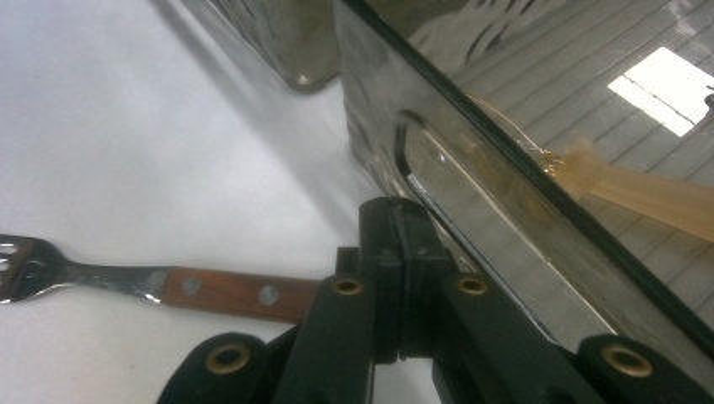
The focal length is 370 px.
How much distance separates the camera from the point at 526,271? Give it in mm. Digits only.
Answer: 125
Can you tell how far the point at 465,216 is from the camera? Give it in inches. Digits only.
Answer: 5.2
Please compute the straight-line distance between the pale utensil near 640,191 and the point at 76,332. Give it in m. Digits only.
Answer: 0.199
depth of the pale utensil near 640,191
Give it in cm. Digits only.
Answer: 12.3
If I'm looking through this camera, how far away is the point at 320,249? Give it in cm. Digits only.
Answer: 13.3
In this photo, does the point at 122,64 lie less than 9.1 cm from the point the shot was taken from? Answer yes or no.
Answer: No
